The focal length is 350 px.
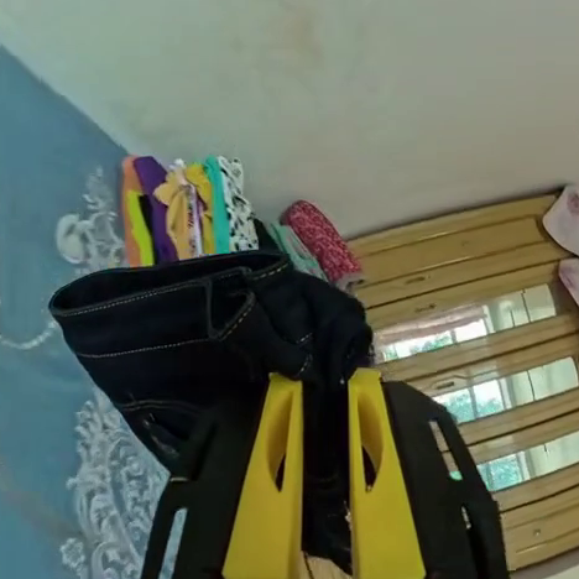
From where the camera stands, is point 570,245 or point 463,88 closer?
point 463,88

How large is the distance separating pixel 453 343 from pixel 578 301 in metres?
0.89

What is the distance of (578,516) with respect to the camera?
1.47 metres

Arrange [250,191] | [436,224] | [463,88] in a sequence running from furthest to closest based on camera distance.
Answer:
[436,224]
[250,191]
[463,88]

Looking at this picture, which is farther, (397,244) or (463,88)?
(397,244)

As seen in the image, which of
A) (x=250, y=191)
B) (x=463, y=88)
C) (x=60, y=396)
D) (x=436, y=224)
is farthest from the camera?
(x=436, y=224)

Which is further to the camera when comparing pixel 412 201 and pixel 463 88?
pixel 412 201

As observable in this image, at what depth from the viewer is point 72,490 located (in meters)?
0.50

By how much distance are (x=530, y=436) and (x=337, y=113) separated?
2059 mm

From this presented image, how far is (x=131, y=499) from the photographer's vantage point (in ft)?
2.04

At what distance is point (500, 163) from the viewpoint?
65.18 inches

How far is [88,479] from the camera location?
1.795 ft

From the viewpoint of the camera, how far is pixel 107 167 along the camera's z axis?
0.98 metres

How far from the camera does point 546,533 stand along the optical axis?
4.958 ft

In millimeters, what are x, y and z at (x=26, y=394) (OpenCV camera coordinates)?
(-477, 152, 507)

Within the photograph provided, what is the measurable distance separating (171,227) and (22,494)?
0.73 meters

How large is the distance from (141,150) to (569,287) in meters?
2.36

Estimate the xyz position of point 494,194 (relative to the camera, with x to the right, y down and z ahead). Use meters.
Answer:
(1.253, -0.664, 1.970)

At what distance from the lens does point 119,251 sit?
94.6cm

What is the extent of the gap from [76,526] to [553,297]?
2509 mm

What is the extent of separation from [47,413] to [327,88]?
122.1 cm

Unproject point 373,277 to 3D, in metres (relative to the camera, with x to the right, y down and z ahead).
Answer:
(0.501, -0.082, 2.091)

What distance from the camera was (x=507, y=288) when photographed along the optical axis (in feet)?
6.22
